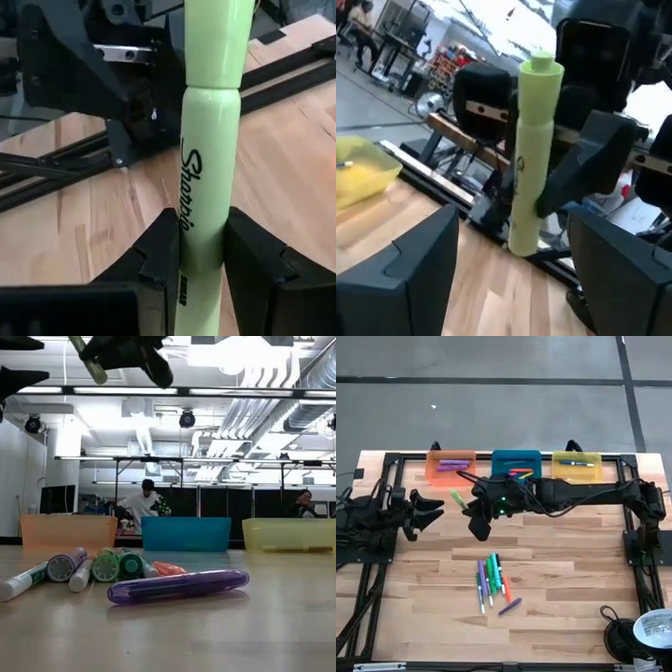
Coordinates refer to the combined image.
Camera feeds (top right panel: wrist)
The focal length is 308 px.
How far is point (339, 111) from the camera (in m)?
3.615
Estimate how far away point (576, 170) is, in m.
0.171
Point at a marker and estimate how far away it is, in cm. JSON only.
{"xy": [529, 157], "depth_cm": 15.1}
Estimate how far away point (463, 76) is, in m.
0.235
